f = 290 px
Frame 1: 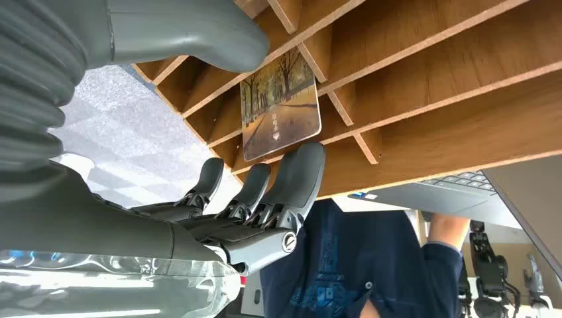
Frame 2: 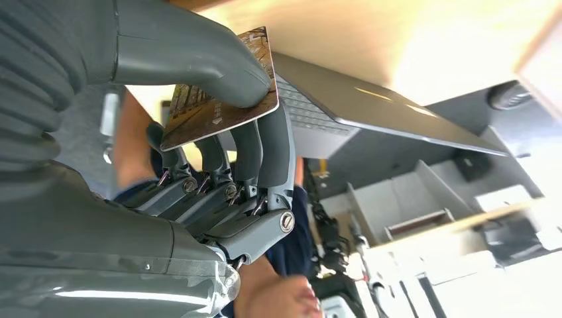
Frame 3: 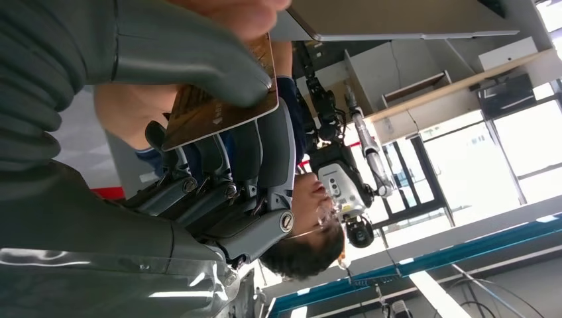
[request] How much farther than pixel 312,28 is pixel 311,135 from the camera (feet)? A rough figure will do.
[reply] 6 feet.
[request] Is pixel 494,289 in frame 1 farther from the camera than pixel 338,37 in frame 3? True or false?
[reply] True.
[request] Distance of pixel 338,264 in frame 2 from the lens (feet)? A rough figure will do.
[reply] 6 feet.
